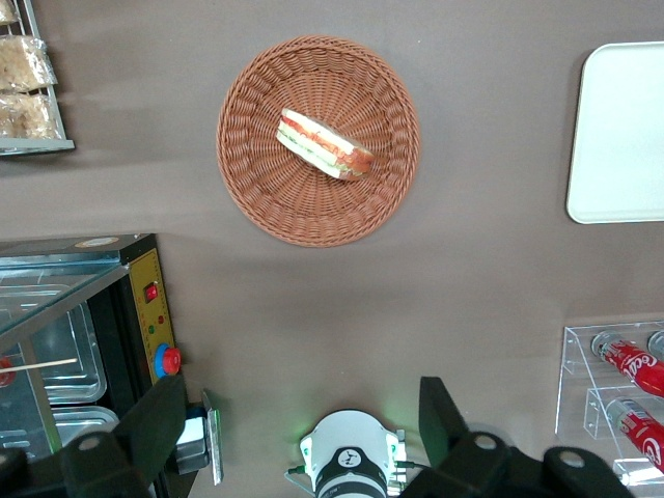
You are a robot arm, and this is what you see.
> Want the red button @ column 171, row 361 farther from the image centre? Push it from which side, left or right?
Right
> Suppose the red button @ column 171, row 361 gets nudged to the left in the picture; would it end up more centred?
No
> If I add a logo on one half, which half makes it overlap the part of the cream tray @ column 623, row 136, left or right?
Right
> The cream tray @ column 623, row 136 gets reached by a sideways scan starting at the image centre if the scan goes which way, left or right?
Right
